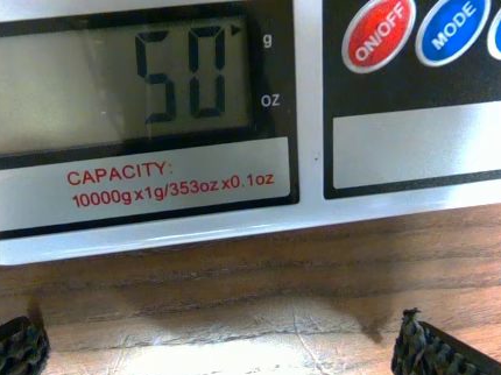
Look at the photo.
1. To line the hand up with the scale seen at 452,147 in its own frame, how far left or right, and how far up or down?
right: 50 mm, up: 49 mm
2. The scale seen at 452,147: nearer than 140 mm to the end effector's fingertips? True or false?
true
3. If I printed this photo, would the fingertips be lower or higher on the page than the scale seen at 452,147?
lower
